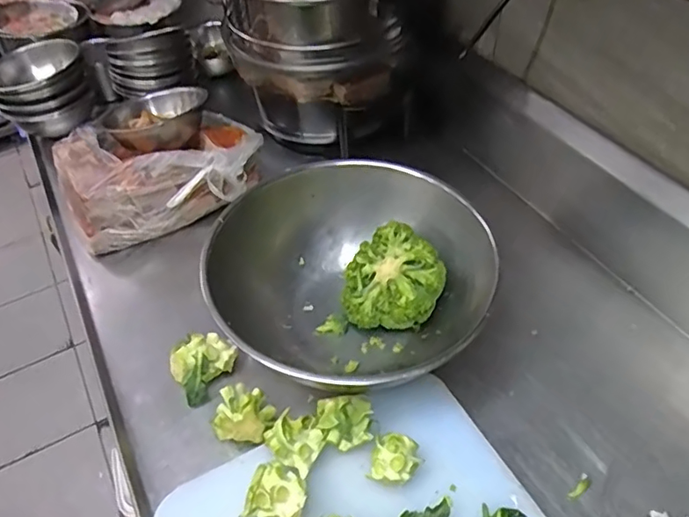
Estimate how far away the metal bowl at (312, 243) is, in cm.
71.6
